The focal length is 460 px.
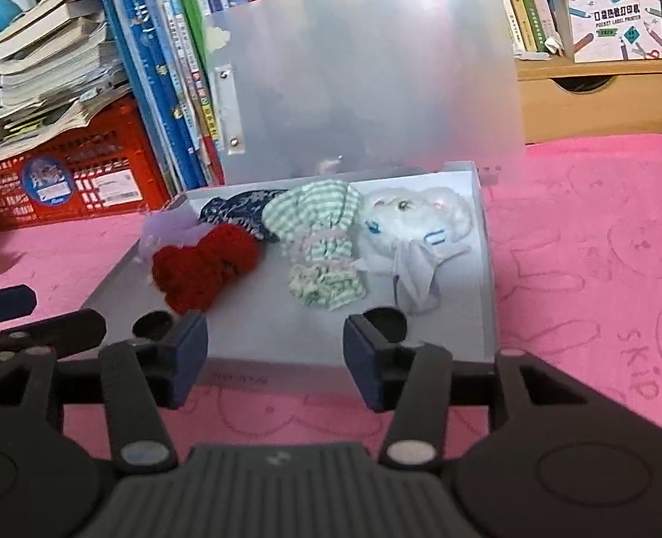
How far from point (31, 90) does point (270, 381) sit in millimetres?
477

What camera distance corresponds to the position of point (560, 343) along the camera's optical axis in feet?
0.827

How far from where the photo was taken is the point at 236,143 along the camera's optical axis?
46.4cm

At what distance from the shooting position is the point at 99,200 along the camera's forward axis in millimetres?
540

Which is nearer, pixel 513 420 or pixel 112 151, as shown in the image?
pixel 513 420

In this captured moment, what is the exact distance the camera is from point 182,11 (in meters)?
0.416

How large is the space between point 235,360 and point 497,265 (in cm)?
19.6

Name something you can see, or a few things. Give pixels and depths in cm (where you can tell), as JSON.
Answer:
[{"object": "red knitted toy", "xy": [204, 265], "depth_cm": 32.8}, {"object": "purple plush", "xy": [168, 231], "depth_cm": 38.0}, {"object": "black disc", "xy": [386, 322]}]

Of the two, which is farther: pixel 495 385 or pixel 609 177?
pixel 609 177

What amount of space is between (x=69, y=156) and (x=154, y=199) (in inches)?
5.41

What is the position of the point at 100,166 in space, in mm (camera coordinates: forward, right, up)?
(509, -289, 124)

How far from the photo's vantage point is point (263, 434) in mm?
247

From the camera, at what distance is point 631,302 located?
0.846 feet

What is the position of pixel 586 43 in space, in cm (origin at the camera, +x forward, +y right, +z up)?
(36.8, 26.9, 21.6)

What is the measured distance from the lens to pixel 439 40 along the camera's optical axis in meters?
0.380

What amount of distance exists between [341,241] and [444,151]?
0.170 meters

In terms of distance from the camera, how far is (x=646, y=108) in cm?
38.2

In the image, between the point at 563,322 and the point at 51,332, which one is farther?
the point at 563,322
